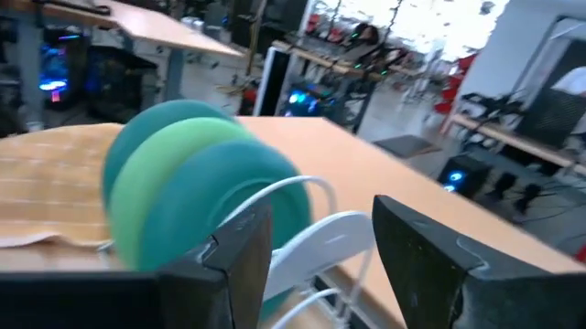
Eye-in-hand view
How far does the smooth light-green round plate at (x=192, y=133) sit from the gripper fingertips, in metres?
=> 0.292 metres
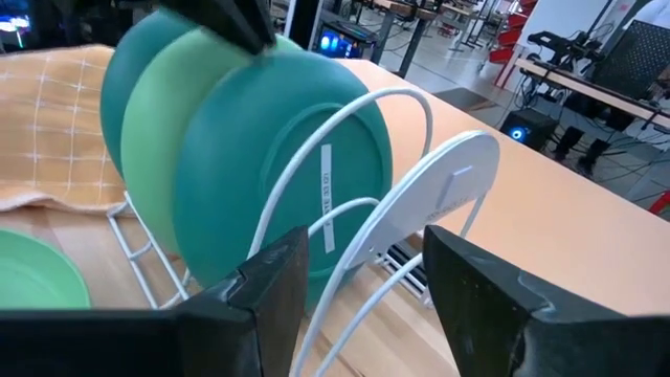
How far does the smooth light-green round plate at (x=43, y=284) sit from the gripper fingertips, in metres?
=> 0.307 metres
